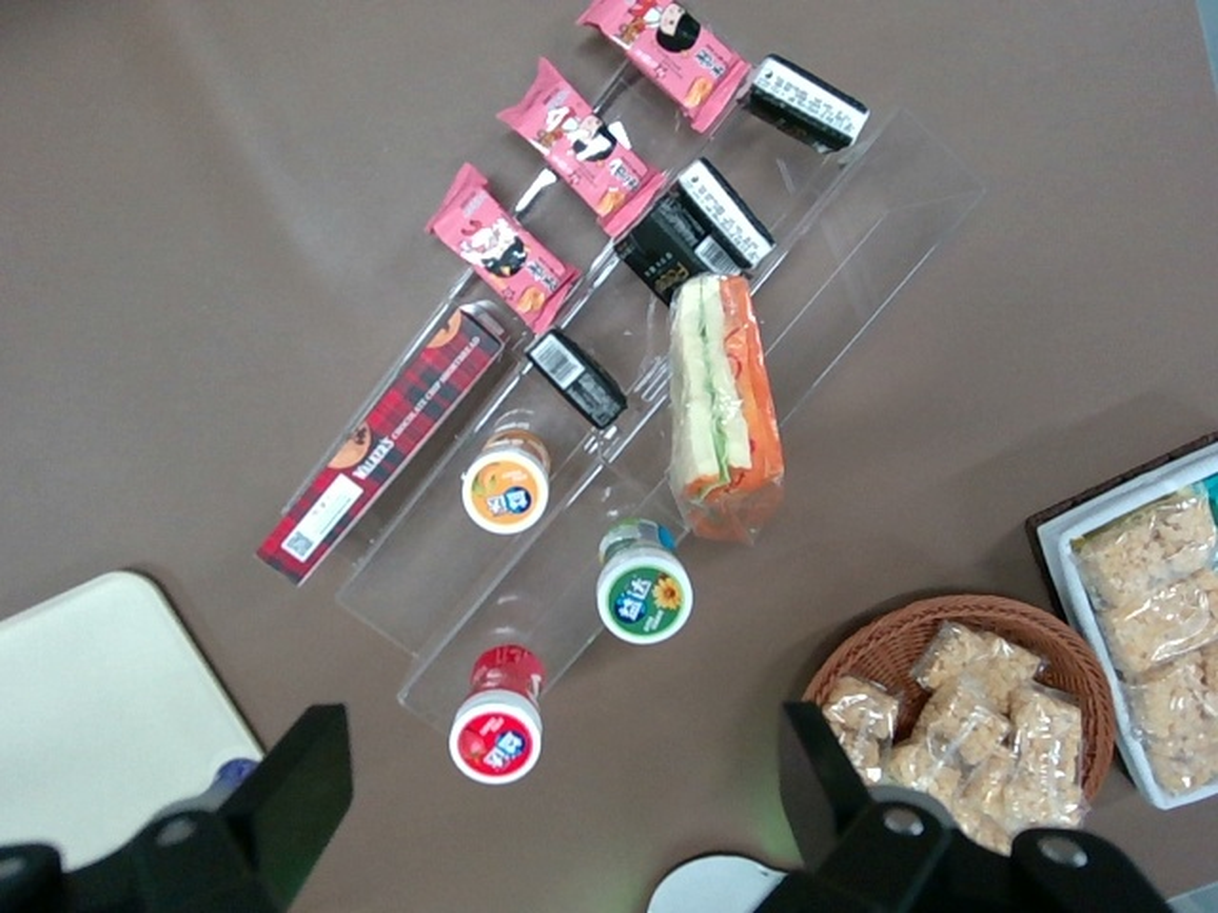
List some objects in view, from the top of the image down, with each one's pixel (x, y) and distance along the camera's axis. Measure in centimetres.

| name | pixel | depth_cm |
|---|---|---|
| pink snack packet | [684, 58] | 51.1 |
| black small box | [807, 109] | 45.2 |
| pink snack packet | [550, 115] | 51.7 |
| pink snack packet | [469, 219] | 53.0 |
| black small box | [699, 225] | 47.1 |
| clear acrylic display stand | [849, 229] | 60.3 |
| red plaid biscuit box | [436, 379] | 50.9 |
| black small box | [592, 390] | 48.3 |
| packaged sandwich | [727, 461] | 38.2 |
| brown wicker basket | [885, 651] | 64.7 |
| white plastic board | [111, 716] | 67.6 |

